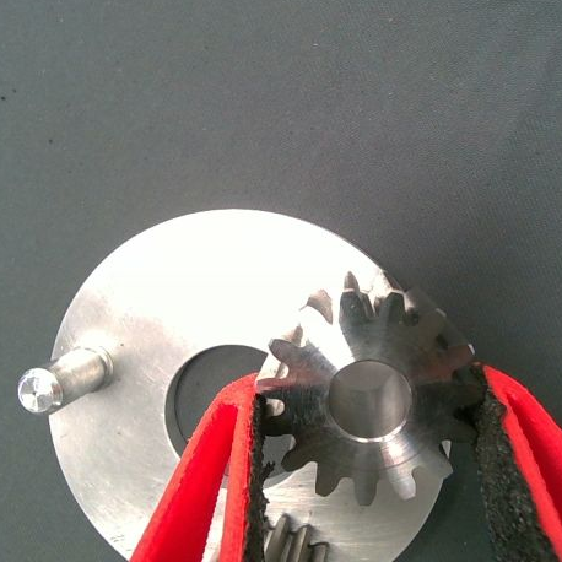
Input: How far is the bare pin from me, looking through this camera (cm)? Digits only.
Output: 13.6
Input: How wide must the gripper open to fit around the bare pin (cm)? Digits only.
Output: 1.3
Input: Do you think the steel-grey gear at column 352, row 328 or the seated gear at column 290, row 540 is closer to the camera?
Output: steel-grey gear
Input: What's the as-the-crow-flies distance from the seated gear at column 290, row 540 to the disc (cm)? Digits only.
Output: 8.3
